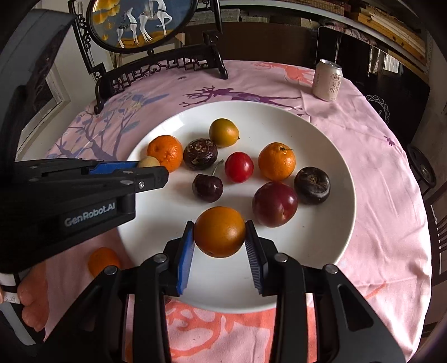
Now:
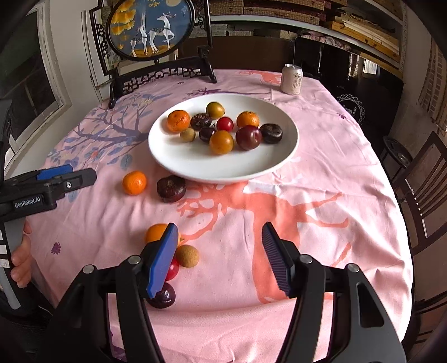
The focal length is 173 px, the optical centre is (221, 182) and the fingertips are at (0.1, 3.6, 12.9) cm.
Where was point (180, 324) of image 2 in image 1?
out of view
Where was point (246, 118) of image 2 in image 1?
[276, 158]
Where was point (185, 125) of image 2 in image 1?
[173, 163]
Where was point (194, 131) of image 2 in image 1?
[190, 171]
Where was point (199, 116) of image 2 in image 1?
[196, 145]
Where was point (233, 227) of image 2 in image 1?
[239, 350]
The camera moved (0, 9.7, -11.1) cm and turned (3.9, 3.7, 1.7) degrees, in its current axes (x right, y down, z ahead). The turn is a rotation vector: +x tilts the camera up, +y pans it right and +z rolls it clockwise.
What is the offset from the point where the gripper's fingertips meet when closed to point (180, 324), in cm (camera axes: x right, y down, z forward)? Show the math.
Match in image 1: out of view, so can't triangulate
Depth ≈ 11.9 cm
Right of the camera ≈ -3.9 cm
Down from the camera ≈ 13.5 cm
From the fingertips = (right, down, depth) - fingertips = (-3.9, 13.5, 11.9) - (0.1, 3.6, 12.9) = (-4.0, 9.9, -1.0) cm
Between the fingers? no
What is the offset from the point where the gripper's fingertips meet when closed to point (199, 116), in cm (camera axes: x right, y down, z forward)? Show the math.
Match in image 1: (196, 145)
Lens distortion: too large to triangulate
Depth ≈ 30.5 cm
Right of the camera ≈ -4.1 cm
Down from the camera ≈ -12.5 cm
From the fingertips = (right, down, depth) - fingertips = (-4.1, -12.5, 30.5) - (0.1, 3.6, 12.9) = (-4.2, -16.1, 17.6) cm
Between the fingers? no
